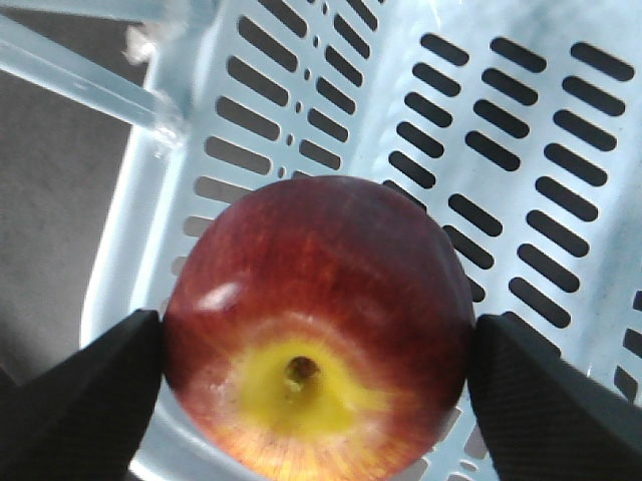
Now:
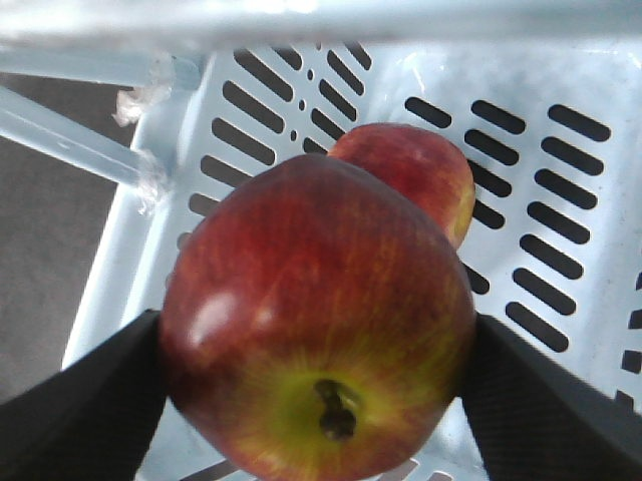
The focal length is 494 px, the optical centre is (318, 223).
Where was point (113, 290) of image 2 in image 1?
[132, 234]
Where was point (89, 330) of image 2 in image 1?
[109, 273]
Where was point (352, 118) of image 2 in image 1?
[365, 56]
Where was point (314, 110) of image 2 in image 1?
[328, 48]
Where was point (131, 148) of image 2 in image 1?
[146, 88]
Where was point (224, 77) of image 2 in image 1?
[239, 12]
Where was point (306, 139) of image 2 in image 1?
[319, 79]
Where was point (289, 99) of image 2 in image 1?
[303, 35]
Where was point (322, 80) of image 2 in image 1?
[336, 15]
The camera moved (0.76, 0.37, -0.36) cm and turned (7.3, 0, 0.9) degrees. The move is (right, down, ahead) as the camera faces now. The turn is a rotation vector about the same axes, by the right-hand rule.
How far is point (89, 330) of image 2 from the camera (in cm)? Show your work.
In image 1: (109, 273)
Lens distortion: small
Corrected for the turn = (109, 273) rotated by (-7.3, 0, -0.9) degrees = (106, 341)
Parallax in x = 106 - 89 = 17 px
Pixels from centre = 106 - 318 = -212 px
Depth = (focal length * move right - pixels from centre * move ahead) / parallax = (494 * 0.76 - (-212) * (-0.36)) / 17 = (375.44 - 76.32) / 17 = 299.12 / 17 = 17.6 cm
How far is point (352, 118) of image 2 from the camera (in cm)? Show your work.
In image 1: (365, 56)
Lens distortion: small
Corrected for the turn = (365, 56) rotated by (-7.3, 0, -0.9) degrees = (361, 123)
Parallax in x = 361 - 352 = 9 px, too small to triangulate
Depth: about 28.9 cm
